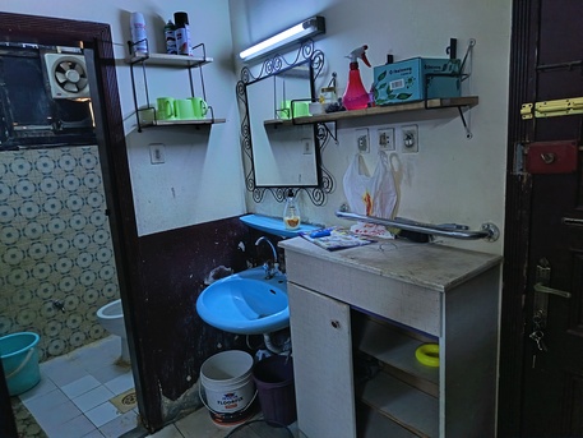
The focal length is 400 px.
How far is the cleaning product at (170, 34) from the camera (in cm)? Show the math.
Edge pixels: (169, 19), (172, 54)
Actual size ≈ 16.5 cm
Apparent size = √((172 − 169)² + (54 − 19)²) = 35 px
Depth = focal length × actual size / apparent size = 400 × 16.5 / 35 = 188.6 cm
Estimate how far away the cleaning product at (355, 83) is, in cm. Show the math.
Edge pixels: (358, 47), (356, 110)
Actual size ≈ 22.7 cm
Apparent size = √((358 − 356)² + (110 − 47)²) = 63 px
Depth = focal length × actual size / apparent size = 400 × 22.7 / 63 = 144.1 cm
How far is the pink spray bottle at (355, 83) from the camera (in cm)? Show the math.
Edge pixels: (358, 47), (356, 110)
Actual size ≈ 22.9 cm
Apparent size = √((358 − 356)² + (110 − 47)²) = 63 px
Depth = focal length × actual size / apparent size = 400 × 22.9 / 63 = 145.4 cm
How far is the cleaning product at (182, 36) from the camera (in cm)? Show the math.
Edge pixels: (180, 11), (184, 55)
Actual size ≈ 21.7 cm
Apparent size = √((184 − 180)² + (55 − 11)²) = 44 px
Depth = focal length × actual size / apparent size = 400 × 21.7 / 44 = 197.3 cm
